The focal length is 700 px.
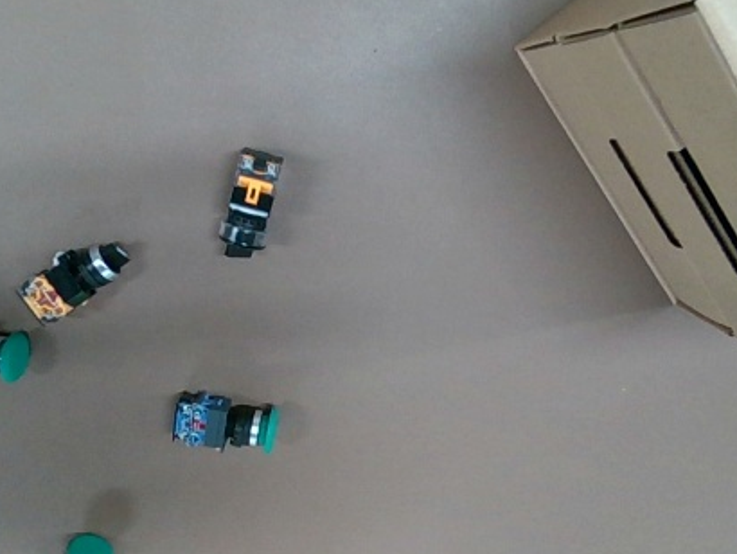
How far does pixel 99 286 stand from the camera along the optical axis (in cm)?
50.4

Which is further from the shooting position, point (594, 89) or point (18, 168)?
point (18, 168)

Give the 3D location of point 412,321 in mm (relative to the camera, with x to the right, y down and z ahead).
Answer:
(35, 36, 552)

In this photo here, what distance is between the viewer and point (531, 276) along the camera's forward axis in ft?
1.805

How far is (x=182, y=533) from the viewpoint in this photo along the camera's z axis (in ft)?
1.906

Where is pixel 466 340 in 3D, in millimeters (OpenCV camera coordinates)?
(79, 52, 559)

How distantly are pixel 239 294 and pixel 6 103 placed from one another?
210mm

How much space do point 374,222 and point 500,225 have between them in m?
0.097

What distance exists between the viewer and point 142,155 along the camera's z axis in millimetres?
505

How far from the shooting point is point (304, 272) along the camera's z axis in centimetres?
53.5

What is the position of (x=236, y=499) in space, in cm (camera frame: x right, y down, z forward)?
(-11.2, 18.9, 57.7)

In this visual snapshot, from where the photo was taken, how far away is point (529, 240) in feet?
1.782

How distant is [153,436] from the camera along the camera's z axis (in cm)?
55.7

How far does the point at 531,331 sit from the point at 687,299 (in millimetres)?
119

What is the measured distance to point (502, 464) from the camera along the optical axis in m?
0.589

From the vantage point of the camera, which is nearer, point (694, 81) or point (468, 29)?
point (694, 81)

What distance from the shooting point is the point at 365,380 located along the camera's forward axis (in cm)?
56.0

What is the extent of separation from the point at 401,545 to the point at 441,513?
0.153 ft

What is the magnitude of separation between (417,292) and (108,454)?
0.285m

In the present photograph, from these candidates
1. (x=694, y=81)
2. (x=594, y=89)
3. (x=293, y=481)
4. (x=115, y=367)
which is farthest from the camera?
(x=293, y=481)

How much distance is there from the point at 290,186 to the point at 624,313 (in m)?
0.286

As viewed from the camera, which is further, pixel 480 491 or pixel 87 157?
pixel 480 491

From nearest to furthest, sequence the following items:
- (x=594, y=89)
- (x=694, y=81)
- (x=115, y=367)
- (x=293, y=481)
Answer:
1. (x=694, y=81)
2. (x=594, y=89)
3. (x=115, y=367)
4. (x=293, y=481)
